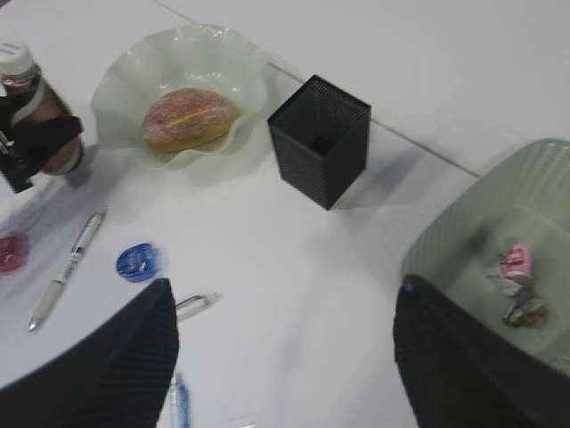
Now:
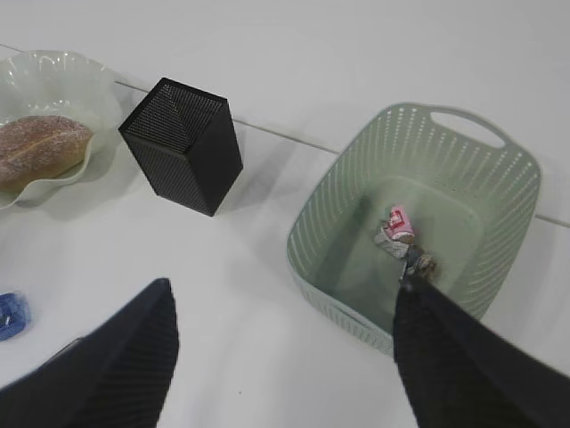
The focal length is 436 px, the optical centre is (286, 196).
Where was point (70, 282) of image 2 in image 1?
[200, 241]
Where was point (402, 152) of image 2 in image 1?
[538, 187]
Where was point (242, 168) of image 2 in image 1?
[365, 168]
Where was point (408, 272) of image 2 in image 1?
[513, 313]
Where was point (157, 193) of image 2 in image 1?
[282, 178]
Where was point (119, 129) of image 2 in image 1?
[268, 120]
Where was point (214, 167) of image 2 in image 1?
[342, 167]
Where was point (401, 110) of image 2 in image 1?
[550, 145]
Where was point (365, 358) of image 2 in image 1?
hidden
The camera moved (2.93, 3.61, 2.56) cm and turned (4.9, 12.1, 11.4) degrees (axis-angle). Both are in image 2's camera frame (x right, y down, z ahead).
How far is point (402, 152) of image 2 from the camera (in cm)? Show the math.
Match in image 1: (538, 187)
Lens distortion: small
Corrected for the turn = (538, 187) rotated by (-4.9, -12.1, -11.4) degrees = (425, 187)
Parallax in y = 187 - 152 = 35 px
Pixels from centre = 187 - 196 = -9 px
Depth = (focal length × move down - pixels from centre × move ahead) / parallax = (436 × 3.61 - (-9) × 2.56) / 35 = (1573.96 - (-23.04)) / 35 = 1597 / 35 = 45.6 cm
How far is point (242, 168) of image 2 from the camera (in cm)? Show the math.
Match in image 1: (365, 168)
Lens distortion: small
Corrected for the turn = (365, 168) rotated by (-4.9, -12.1, -11.4) degrees = (269, 200)
Parallax in y = 200 - 168 = 32 px
Pixels from centre = 200 - 196 = 4 px
Depth = (focal length × move down - pixels from centre × move ahead) / parallax = (436 × 3.61 - 4 × 2.56) / 32 = (1573.96 - 10.24) / 32 = 1563.72 / 32 = 48.9 cm
